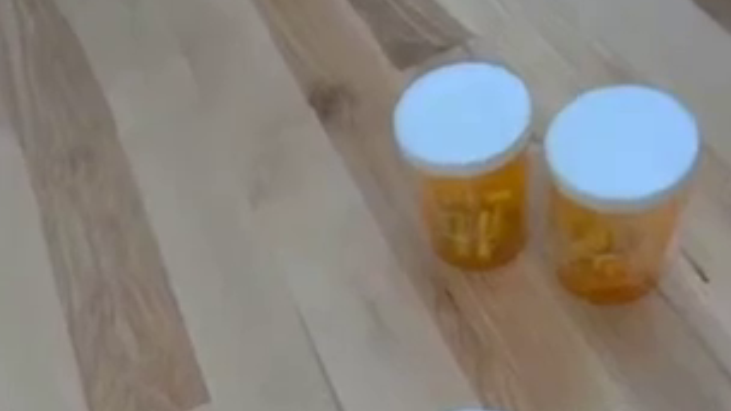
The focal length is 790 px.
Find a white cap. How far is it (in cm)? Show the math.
Location: (621, 138)
Endpoints: (544, 149), (698, 149)
Apparent size = 698 − 544 = 154 px
Actual size ≈ 4.5 cm
Distance from the camera = focal length × actual size / apparent size = 790 × 4.5 / 154 = 23.1 cm
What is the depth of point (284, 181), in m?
0.343
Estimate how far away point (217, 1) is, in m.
0.415
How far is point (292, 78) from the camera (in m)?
0.375
